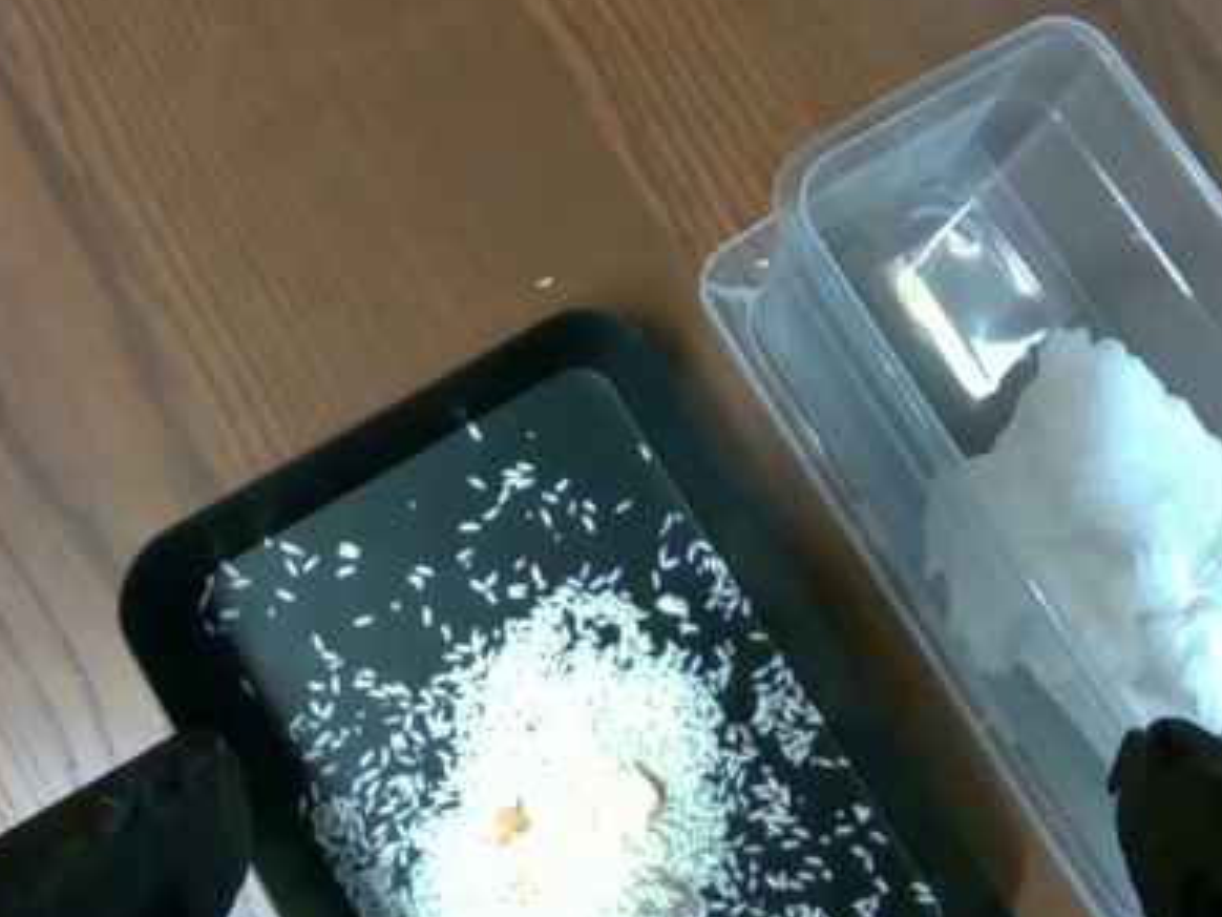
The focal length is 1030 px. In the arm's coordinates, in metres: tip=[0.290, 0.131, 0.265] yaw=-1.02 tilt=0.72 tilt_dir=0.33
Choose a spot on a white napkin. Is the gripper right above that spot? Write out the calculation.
White napkin: at (1188, 600)
Going straight down, the gripper lands at: (519, 696)
Gap right in the picture ≈ 0.236 m
Gap up in the picture ≈ 0.036 m
Picture right, in the arm's axes = (cos(yaw), sin(yaw)) = (cos(-1.02), sin(-1.02)) = (0.523, -0.852)
Picture up, in the arm's axes = (-sin(yaw), cos(yaw)) = (0.852, 0.523)
Move = gap right × picture right + gap up × picture up = 0.236 × (0.523, -0.852) + 0.036 × (0.852, 0.523) = (0.154, -0.182) m
Target = tip + move = (0.290, 0.131) + (0.154, -0.182) = (0.444, -0.051) m
Length of the move = √(0.154² + (-0.182)²) = 0.238 m
Lined up (within 0.02 m)? 0.238 ≥ 0.02, so no
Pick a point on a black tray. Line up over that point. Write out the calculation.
Black tray: at (518, 389)
Going straight down, the gripper lands at: (519, 696)
Gap right in the picture ≈ -0.005 m
Gap up in the picture ≈ 0.110 m
Picture right, in the arm's axes = (cos(yaw), sin(yaw)) = (cos(-1.02), sin(-1.02)) = (0.523, -0.852)
Picture up, in the arm's axes = (-sin(yaw), cos(yaw)) = (0.852, 0.523)
Move = gap right × picture right + gap up × picture up = -0.005 × (0.523, -0.852) + 0.110 × (0.852, 0.523) = (0.091, 0.062) m
Target = tip + move = (0.290, 0.131) + (0.091, 0.062) = (0.381, 0.193) m
Length of the move = √(0.091² + 0.062²) = 0.110 m
Lined up to begin with (within 0.02 m)? 0.110 ≥ 0.02, so no
